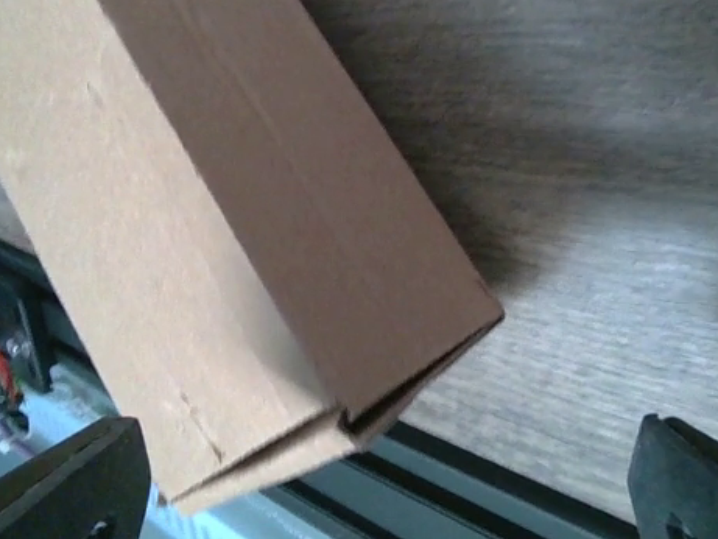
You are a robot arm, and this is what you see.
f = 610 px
range to the spot at [510, 106] (cm)	12.9
the spot at [650, 508] camera depth (cm)	9.6
the spot at [128, 231] z-depth (cm)	13.2
camera-to-spot at [249, 440] distance (cm)	12.1
straight-line distance the spot at [510, 106] to the spot at [128, 231] (cm)	8.7
the spot at [276, 209] depth (cm)	10.9
front-most of the spot at [380, 274], the spot at [466, 145]	spot at [380, 274]
